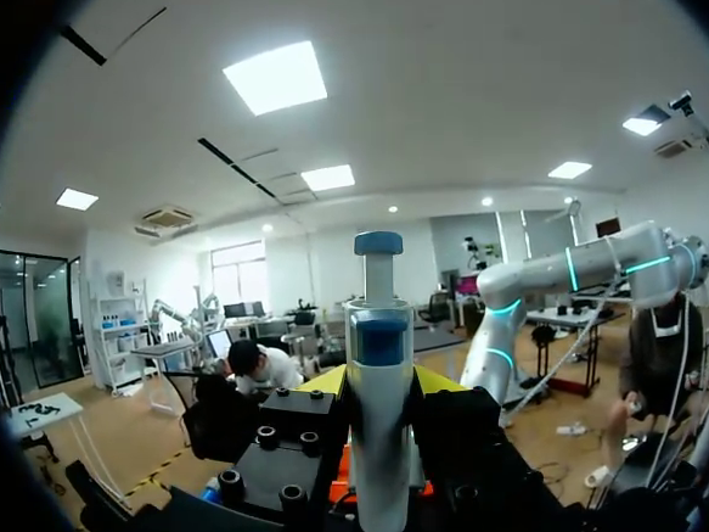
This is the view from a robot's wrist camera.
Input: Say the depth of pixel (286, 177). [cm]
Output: 295.3
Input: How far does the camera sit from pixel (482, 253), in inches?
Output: 87.4
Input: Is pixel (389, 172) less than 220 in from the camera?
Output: Yes.
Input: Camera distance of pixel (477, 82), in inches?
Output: 56.4
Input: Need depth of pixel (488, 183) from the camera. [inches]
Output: 143.7
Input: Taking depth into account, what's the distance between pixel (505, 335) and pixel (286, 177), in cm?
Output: 300.3
